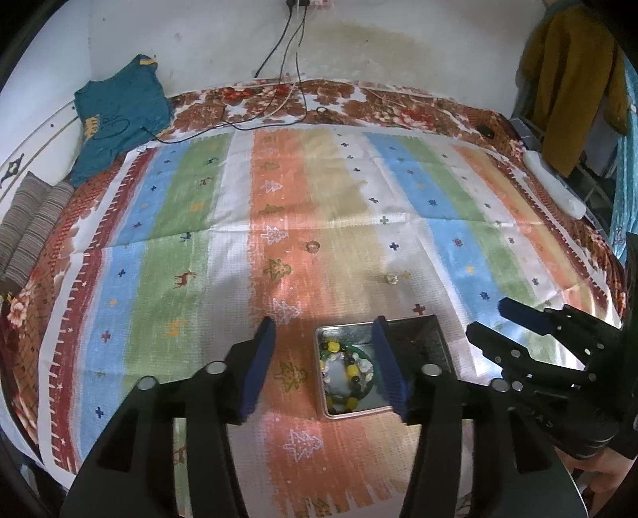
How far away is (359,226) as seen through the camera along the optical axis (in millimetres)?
408

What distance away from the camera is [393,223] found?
41.8cm

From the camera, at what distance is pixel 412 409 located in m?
0.065

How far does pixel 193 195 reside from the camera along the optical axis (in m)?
0.419

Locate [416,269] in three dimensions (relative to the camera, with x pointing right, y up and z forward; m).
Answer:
(0.146, -0.011, 0.367)

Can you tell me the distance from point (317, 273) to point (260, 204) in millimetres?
174

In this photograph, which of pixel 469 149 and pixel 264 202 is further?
pixel 469 149

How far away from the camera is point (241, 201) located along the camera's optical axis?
1.381 feet

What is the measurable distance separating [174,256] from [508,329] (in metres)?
0.550

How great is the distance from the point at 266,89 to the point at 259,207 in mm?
666

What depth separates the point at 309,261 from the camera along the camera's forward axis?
1.176ft

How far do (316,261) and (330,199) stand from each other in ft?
0.476

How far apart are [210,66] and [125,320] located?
96.3cm

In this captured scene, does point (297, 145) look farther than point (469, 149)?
No

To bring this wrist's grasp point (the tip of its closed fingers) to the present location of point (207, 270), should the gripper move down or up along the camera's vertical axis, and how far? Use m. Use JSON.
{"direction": "up", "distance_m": 0.024}

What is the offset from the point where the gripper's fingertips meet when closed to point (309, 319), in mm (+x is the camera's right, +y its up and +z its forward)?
(-18, -36, 172)

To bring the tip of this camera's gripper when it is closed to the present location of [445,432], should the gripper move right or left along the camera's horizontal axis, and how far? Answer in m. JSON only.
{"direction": "right", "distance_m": 0.033}

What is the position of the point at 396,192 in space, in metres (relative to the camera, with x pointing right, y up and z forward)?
(0.152, 0.147, 0.479)

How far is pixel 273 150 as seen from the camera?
529 millimetres

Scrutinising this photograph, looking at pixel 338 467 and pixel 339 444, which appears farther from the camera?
pixel 339 444

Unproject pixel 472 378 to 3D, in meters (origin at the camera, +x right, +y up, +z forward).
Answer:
(0.197, -0.153, 0.254)

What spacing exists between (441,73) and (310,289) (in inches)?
44.79

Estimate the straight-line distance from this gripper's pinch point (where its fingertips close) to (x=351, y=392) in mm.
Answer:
166

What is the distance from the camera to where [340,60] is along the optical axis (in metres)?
0.730

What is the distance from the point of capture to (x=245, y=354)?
0.296 feet

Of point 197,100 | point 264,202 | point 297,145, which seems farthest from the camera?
point 197,100

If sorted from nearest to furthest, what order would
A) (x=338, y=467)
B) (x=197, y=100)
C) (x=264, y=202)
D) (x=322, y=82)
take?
(x=338, y=467), (x=264, y=202), (x=197, y=100), (x=322, y=82)
